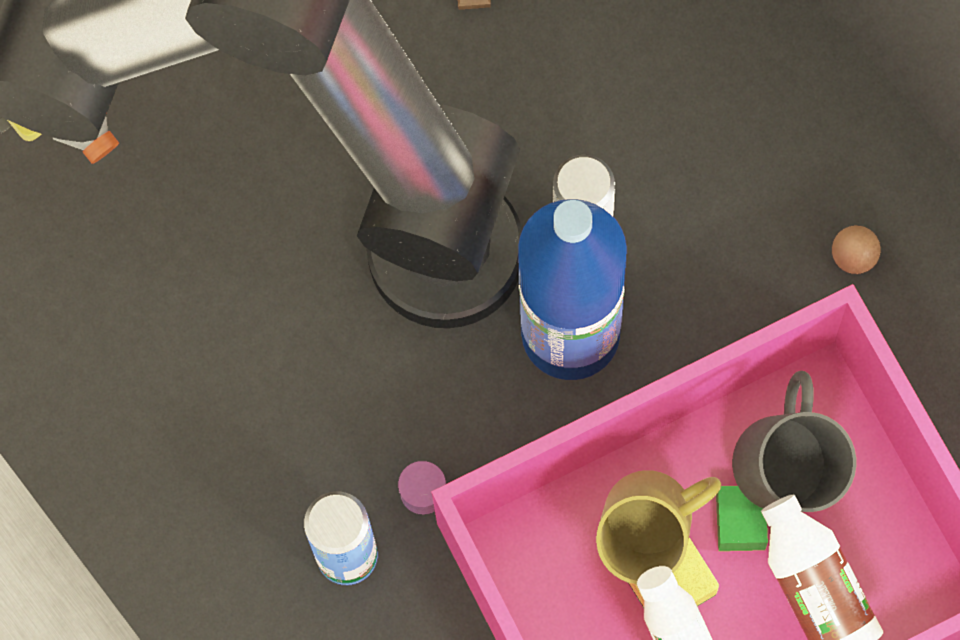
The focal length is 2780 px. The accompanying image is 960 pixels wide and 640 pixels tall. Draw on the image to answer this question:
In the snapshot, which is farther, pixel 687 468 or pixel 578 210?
pixel 687 468

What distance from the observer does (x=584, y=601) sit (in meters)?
2.410

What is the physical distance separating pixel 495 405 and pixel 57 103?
21.02 inches

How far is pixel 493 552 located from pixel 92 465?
364mm

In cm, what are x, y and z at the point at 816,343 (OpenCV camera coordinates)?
(29.6, 2.1, 244.5)

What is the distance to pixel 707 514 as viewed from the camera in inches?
95.67

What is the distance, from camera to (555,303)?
226.4 cm

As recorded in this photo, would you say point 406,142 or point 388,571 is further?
point 388,571

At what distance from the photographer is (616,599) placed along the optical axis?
7.906ft

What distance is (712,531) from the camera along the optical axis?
7.957 ft

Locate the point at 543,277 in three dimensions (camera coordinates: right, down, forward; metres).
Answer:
(0.051, -0.034, 2.242)

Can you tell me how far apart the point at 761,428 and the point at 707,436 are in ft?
0.383

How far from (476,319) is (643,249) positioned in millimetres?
165

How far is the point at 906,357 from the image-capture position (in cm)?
247.0

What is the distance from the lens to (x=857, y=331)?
2375 millimetres

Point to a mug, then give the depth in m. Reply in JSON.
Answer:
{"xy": [649, 522], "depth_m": 2.375}

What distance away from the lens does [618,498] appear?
90.36 inches
